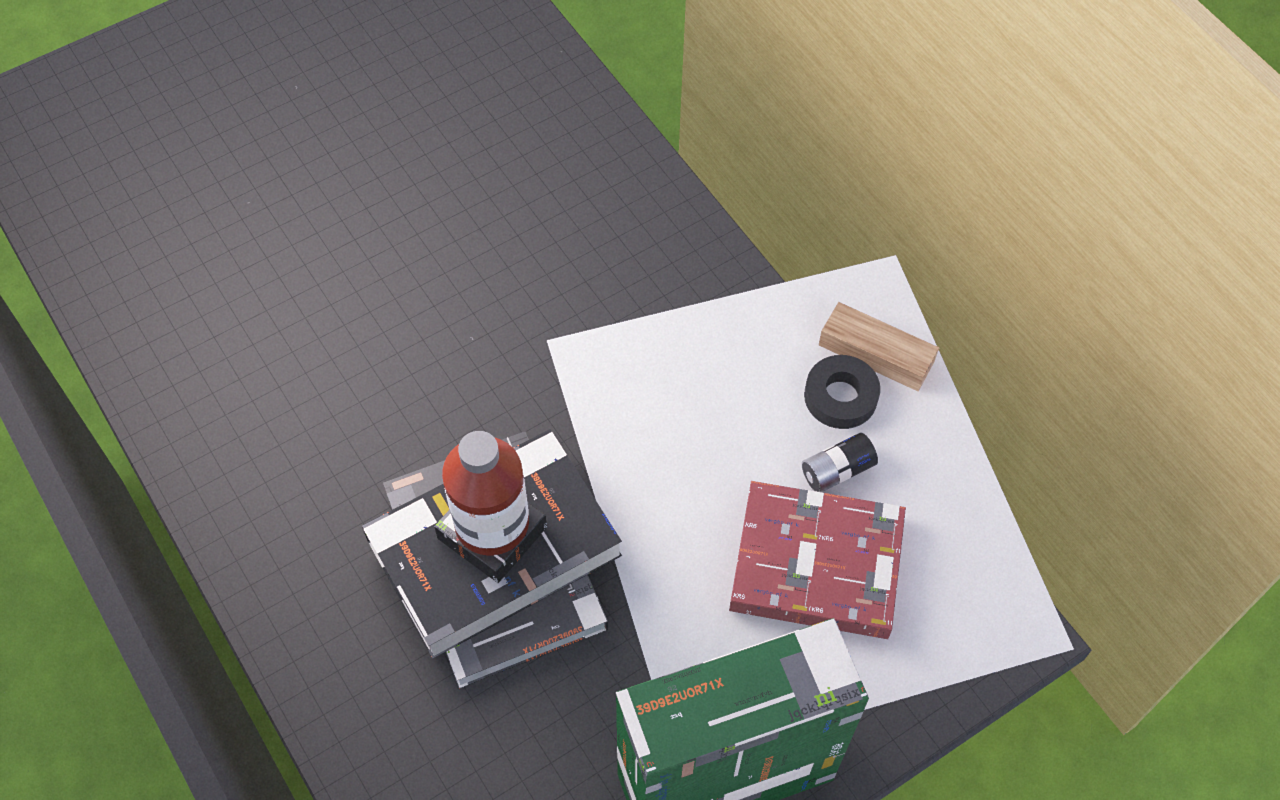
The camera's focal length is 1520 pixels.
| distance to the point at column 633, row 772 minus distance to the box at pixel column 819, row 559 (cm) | -21 |
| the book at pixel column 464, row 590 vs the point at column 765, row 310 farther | point at column 765, row 310 |
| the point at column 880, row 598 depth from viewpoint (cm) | 130 |
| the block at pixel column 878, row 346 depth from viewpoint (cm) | 142 |
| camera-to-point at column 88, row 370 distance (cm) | 143 |
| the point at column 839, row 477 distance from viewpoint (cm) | 135 |
